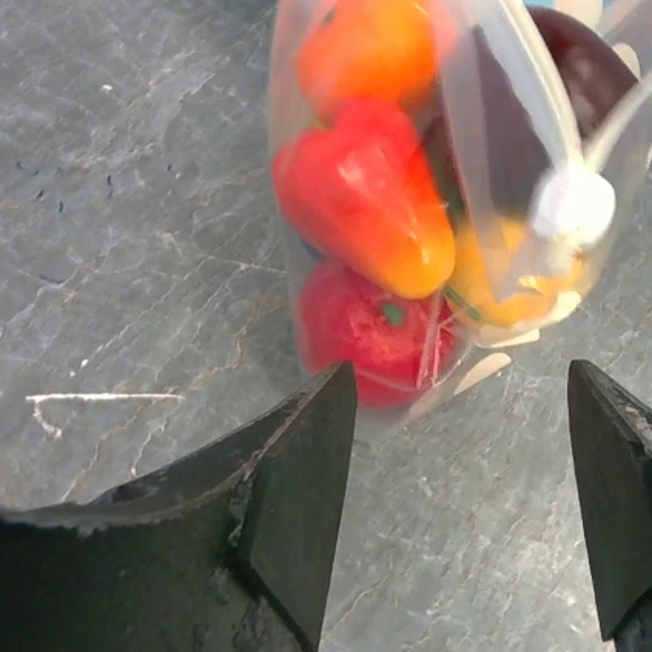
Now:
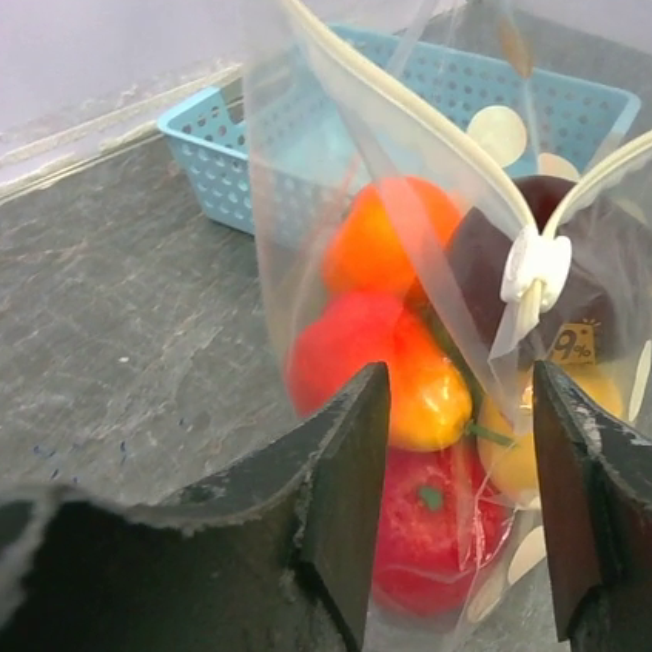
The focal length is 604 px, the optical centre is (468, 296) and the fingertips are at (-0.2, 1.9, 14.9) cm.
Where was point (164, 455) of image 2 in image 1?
[152, 197]
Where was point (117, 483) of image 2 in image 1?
[105, 215]
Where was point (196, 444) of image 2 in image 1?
[184, 193]
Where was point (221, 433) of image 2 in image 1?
[209, 187]
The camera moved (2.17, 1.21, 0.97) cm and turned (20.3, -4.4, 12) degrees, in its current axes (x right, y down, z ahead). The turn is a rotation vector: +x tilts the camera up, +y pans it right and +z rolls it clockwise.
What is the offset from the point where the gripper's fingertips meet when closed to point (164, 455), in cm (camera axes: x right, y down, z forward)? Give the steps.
Match in image 1: (152, 197)
Lens distortion: small
Corrected for the turn = (152, 197) rotated by (-20.3, 4.4, -12) degrees = (211, 474)
Parallax in x = 211 - 164 = 47 px
Pixels from centre = 211 - 468 = -257 px
Depth = (focal length * move right - pixels from centre * move ahead) / parallax = (604 * 2.17 - (-257) * 0.97) / 47 = (1310.68 - (-249.29)) / 47 = 1559.97 / 47 = 33.2 cm
Right of the camera ≈ -16.9 cm
Down from the camera ≈ 8.8 cm
From the fingertips = (right, down, depth) - fingertips = (-16.9, 8.8, 33.2) - (-0.2, 1.9, 14.9) = (-16.7, 6.9, 18.3) cm
Between the fingers? no
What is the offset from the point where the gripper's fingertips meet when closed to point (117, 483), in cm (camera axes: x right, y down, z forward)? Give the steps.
Match in image 1: (105, 215)
Lens distortion: small
Corrected for the turn = (105, 215) rotated by (-20.3, 4.4, -12) degrees = (167, 502)
Parallax in x = 167 - 117 = 50 px
Pixels from centre = 167 - 468 = -301 px
Depth = (focal length * move right - pixels from centre * move ahead) / parallax = (604 * 2.17 - (-301) * 0.97) / 50 = (1310.68 - (-291.97)) / 50 = 1602.65 / 50 = 32.1 cm
Right of the camera ≈ -18.9 cm
Down from the camera ≈ 10.0 cm
From the fingertips = (right, down, depth) - fingertips = (-18.9, 10.0, 32.1) - (-0.2, 1.9, 14.9) = (-18.7, 8.1, 17.2) cm
Between the fingers? no
